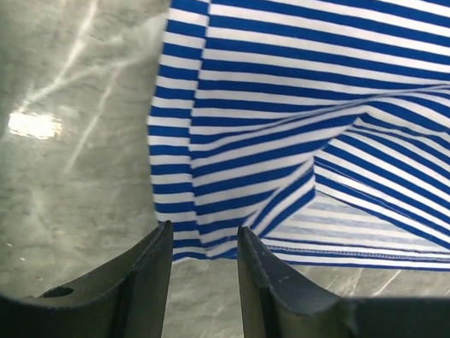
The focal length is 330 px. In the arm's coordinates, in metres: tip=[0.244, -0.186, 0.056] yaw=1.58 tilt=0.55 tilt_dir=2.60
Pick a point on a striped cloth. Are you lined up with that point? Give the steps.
Striped cloth: at (320, 118)
Where the gripper would land: (185, 197)
Gap right in the picture ≈ 0.075 m
Gap up in the picture ≈ 0.040 m
Picture right, in the arm's axes = (cos(yaw), sin(yaw)) = (cos(1.58), sin(1.58)) = (-0.009, 1.000)
Picture up, in the arm's axes = (-sin(yaw), cos(yaw)) = (-1.000, -0.009)
Move = gap right · picture right + gap up · picture up = 0.075 · (-0.009, 1.000) + 0.040 · (-1.000, -0.009) = (-0.041, 0.075) m
Goal = tip + move = (0.244, -0.186) + (-0.041, 0.075) = (0.203, -0.111) m
Length of the move = √((-0.041)² + 0.075²) = 0.085 m
Lined up (within 0.02 m)? 0.085 ≥ 0.02, so no
